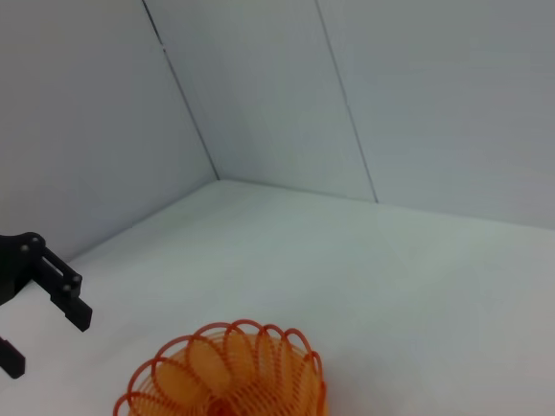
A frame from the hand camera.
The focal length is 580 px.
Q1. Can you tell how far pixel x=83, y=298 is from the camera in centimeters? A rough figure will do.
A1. ~74 cm

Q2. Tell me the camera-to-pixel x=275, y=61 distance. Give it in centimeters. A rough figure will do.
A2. ~70 cm

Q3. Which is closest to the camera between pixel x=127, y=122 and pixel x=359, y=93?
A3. pixel x=359, y=93

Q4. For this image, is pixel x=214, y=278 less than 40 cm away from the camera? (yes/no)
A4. no

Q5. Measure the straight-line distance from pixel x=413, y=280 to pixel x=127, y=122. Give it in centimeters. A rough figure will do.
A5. ~57 cm

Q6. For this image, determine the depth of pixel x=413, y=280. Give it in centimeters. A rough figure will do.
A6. ~51 cm

